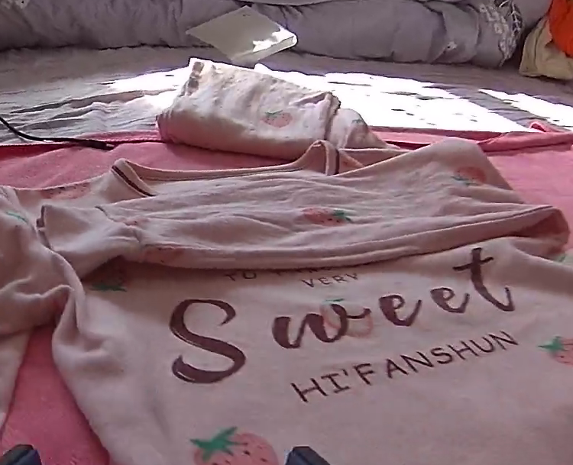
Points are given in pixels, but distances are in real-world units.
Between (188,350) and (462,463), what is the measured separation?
0.13 meters

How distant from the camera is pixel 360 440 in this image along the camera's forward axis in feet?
0.70

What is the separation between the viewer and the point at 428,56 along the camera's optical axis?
118.6cm

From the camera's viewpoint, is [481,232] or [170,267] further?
[481,232]

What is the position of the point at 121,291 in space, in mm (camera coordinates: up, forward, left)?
(-30, 284, 84)

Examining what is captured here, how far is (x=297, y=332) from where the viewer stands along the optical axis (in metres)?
0.28

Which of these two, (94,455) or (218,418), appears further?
(218,418)

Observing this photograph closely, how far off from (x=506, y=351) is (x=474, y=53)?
1098 millimetres

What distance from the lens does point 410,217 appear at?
1.371ft

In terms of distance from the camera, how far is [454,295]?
330 millimetres

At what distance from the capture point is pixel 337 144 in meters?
0.53

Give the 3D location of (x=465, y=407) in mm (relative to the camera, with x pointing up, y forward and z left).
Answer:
(-73, 237, -82)

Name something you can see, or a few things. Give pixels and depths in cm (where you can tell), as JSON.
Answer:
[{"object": "folded pink garment", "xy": [254, 114], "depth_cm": 56.6}, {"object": "grey duvet", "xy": [163, 3], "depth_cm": 99.0}, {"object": "black cable", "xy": [24, 135]}, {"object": "white box", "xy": [243, 37], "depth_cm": 96.3}]

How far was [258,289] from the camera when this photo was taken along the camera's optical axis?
308 millimetres

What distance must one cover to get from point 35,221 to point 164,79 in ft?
1.59

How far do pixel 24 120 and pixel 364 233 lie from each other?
414mm

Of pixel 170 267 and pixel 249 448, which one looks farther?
pixel 170 267

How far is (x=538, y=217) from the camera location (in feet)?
1.35
